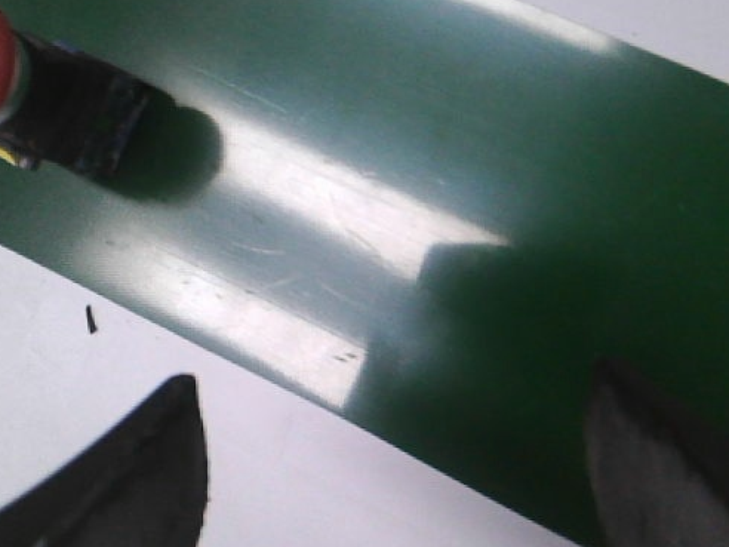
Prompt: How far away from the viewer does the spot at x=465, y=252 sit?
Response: 23.7 cm

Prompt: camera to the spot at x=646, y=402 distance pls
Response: 9.7 cm

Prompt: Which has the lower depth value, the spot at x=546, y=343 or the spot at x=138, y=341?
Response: the spot at x=546, y=343

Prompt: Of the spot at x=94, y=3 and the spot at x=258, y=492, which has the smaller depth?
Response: the spot at x=94, y=3

